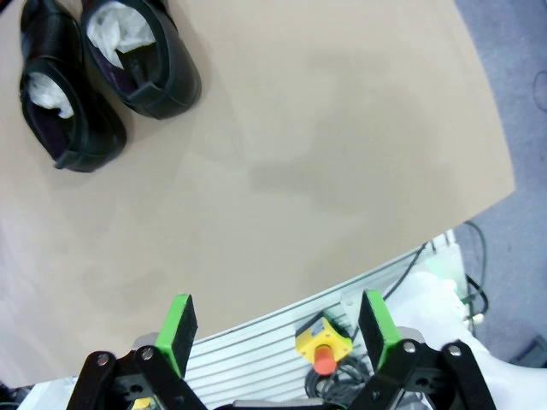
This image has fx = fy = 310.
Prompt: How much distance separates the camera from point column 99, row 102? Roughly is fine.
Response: Roughly 282 millimeters

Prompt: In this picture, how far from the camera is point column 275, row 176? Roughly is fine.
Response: Roughly 340 millimeters

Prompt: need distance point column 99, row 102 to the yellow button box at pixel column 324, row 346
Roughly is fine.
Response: Roughly 501 millimeters

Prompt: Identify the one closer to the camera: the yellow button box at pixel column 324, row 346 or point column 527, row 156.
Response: The yellow button box at pixel column 324, row 346

